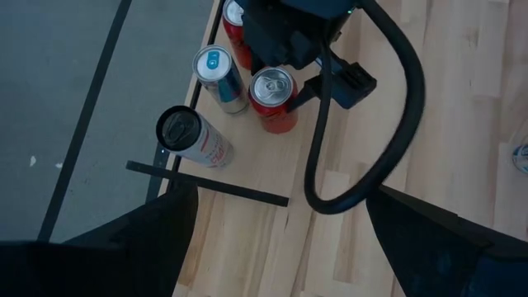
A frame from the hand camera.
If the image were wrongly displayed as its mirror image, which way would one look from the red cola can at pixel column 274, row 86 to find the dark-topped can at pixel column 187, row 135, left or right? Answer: right
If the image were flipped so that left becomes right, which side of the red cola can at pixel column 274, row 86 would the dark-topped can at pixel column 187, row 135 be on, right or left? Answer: right
